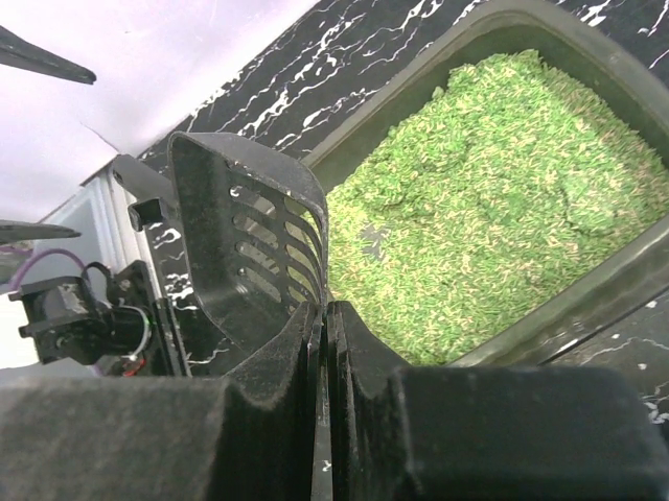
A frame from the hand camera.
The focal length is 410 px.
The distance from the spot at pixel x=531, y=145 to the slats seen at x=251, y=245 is eleven inches.
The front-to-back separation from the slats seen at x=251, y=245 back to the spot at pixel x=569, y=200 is five inches.
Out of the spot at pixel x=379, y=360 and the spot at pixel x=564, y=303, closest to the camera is the spot at pixel x=379, y=360.
